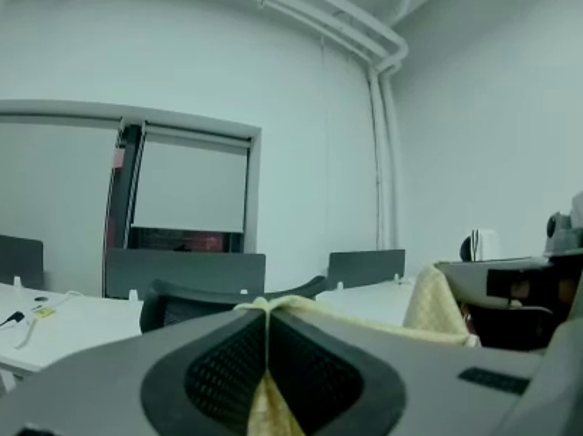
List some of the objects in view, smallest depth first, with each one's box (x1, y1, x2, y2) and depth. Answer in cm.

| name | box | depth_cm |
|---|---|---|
| dark grey desk divider | [105, 250, 266, 300] | 89.1 |
| dark grey desk divider | [327, 250, 405, 290] | 133.2 |

